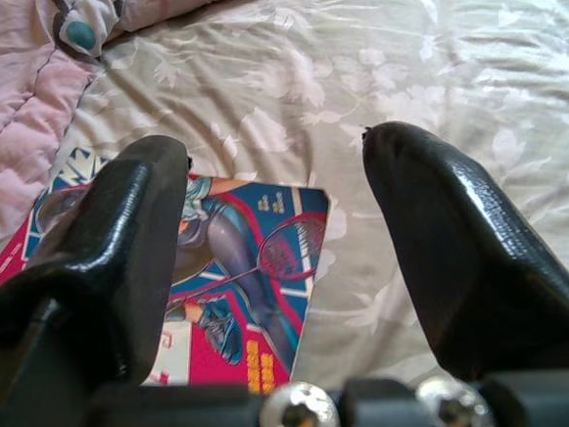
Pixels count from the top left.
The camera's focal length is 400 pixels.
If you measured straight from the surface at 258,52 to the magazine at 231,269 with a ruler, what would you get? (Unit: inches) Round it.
11 inches
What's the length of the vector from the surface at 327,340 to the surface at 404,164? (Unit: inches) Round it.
7 inches
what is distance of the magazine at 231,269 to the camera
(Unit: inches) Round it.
10 inches
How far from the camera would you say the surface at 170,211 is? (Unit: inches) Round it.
3 inches
